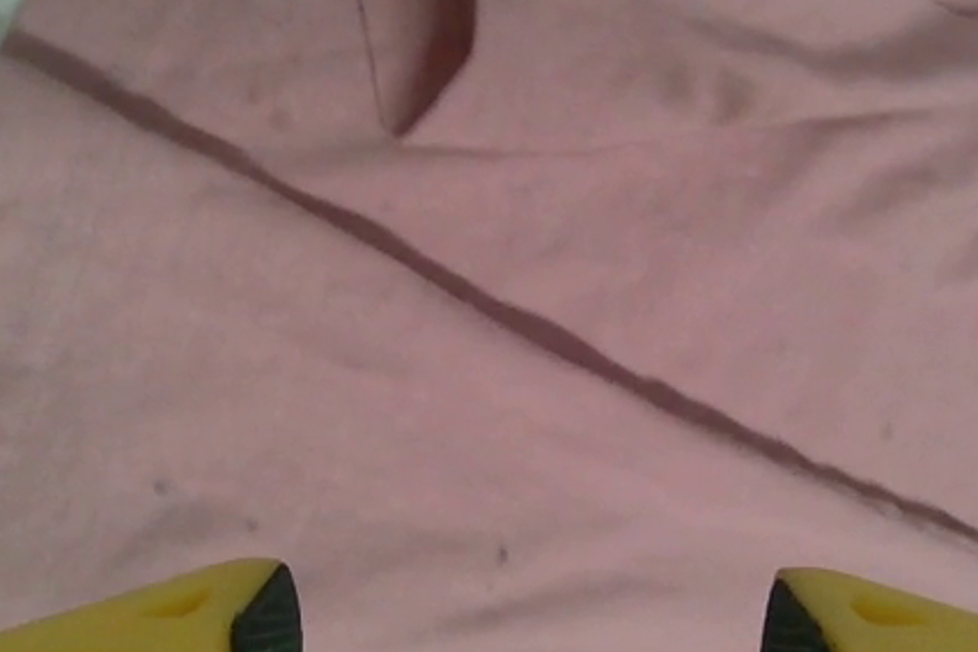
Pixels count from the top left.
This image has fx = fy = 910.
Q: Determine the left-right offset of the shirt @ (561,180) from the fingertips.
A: Right: 0.7 cm.
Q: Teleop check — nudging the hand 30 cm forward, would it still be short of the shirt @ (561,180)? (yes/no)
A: No.
